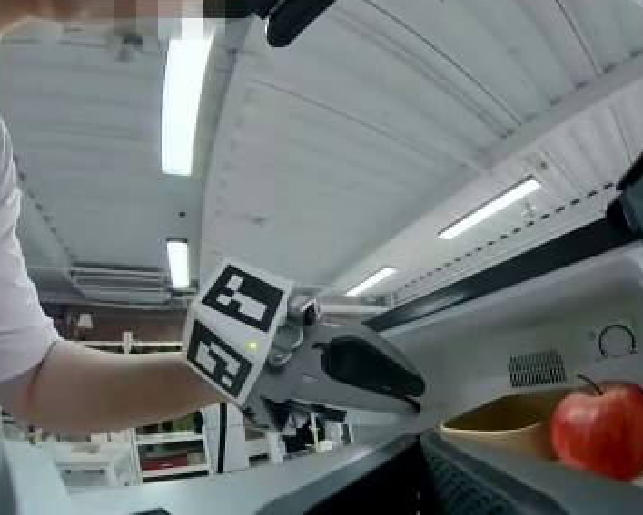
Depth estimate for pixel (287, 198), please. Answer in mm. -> 2783 mm
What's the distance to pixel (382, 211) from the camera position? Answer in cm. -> 297.3 cm
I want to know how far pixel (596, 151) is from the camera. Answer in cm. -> 171.4 cm
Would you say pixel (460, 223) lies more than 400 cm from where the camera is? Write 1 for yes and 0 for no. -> 0
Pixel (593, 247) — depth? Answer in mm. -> 108 mm
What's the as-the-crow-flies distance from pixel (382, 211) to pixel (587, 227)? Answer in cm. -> 294.4 cm
